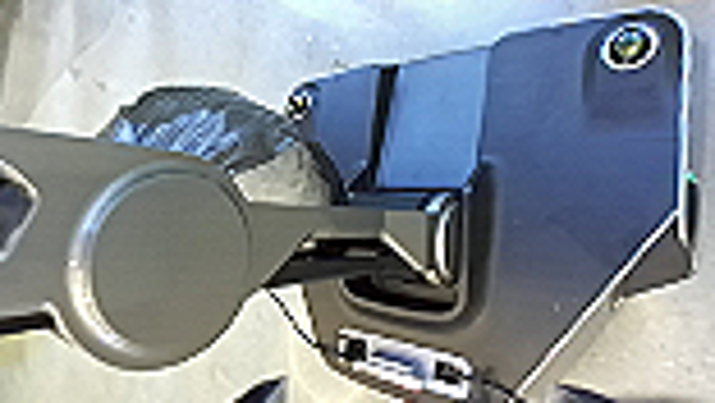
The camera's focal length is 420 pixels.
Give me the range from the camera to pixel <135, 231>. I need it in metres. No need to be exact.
0.23 metres or so.
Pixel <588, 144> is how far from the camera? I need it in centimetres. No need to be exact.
Close to 47 centimetres.
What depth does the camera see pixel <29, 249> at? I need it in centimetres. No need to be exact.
Somewhere near 21 centimetres.
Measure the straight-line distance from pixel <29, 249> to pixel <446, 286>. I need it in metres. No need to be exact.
Roughly 0.41 metres in a straight line.
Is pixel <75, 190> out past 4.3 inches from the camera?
yes
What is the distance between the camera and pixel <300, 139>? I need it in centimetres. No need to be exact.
Roughly 46 centimetres from the viewpoint.
